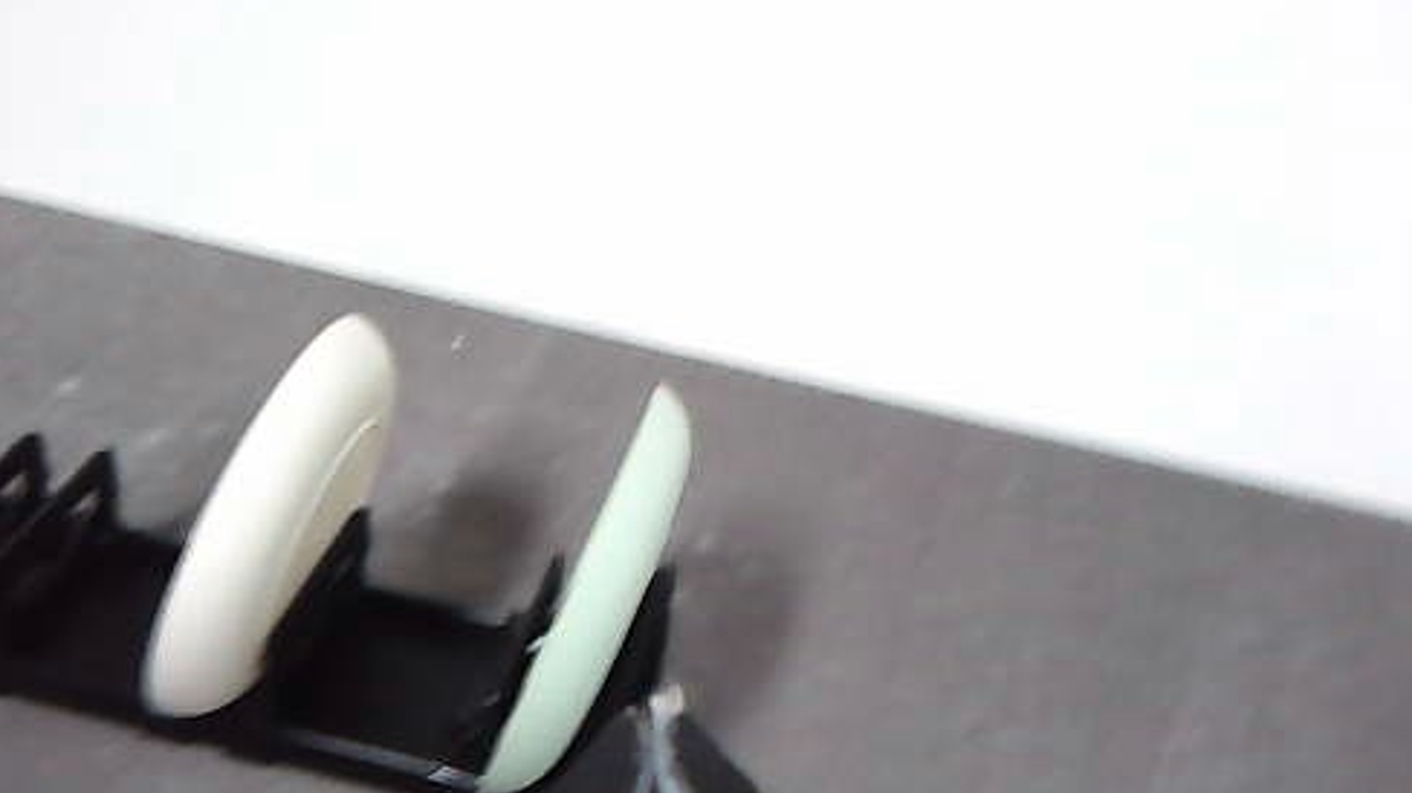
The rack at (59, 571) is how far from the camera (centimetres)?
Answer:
around 66.8 cm
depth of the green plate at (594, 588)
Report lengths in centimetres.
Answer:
around 49.4 cm
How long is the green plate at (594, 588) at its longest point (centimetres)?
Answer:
around 17.3 cm
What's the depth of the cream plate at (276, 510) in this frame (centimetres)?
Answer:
around 51.8 cm
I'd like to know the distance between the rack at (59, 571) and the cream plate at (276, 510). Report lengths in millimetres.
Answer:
around 218 mm
